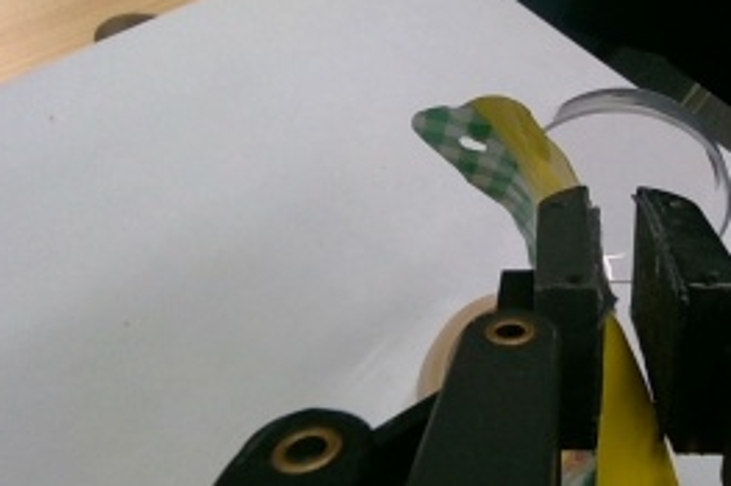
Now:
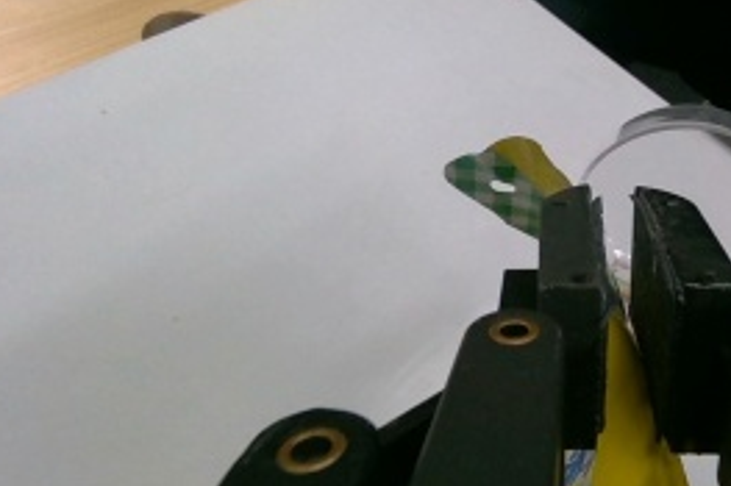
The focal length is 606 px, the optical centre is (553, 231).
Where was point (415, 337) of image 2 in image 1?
[374, 332]
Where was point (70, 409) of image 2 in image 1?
[19, 418]
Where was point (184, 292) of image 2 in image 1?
[137, 297]
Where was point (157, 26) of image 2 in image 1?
[108, 29]
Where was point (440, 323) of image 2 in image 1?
[400, 317]
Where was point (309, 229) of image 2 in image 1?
[265, 228]
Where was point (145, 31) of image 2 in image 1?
[98, 35]
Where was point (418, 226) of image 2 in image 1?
[377, 221]
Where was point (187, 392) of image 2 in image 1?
[140, 396]
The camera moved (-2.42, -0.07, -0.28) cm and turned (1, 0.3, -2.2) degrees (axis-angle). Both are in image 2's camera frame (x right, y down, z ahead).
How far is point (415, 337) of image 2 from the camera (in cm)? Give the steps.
Same point in image 1: (374, 332)
Lens distortion: small
Corrected for the turn = (374, 332) rotated by (-1, -0.3, 2.2) degrees = (366, 336)
Shift in x = 366 - 415 = -49 px
Pixels from centre = 366 - 553 = -187 px
Depth = (focal length · move right - pixels from centre · move ahead) / shift = (606 · (-2.42) - (-187) · (-0.28)) / (-49) = (-1466.52 - 52.36) / (-49) = -1518.88 / (-49) = 31.0 cm
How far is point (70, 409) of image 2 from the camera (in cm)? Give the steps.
Same point in image 1: (19, 418)
Lens distortion: small
Corrected for the turn = (19, 418) rotated by (-1, -0.3, 2.2) degrees = (3, 410)
Shift in x = 3 - 70 = -67 px
Pixels from centre = 3 - 553 = -550 px
Depth = (focal length · move right - pixels from centre · move ahead) / shift = (606 · (-2.42) - (-550) · (-0.28)) / (-67) = (-1466.52 - 154) / (-67) = -1620.52 / (-67) = 24.2 cm
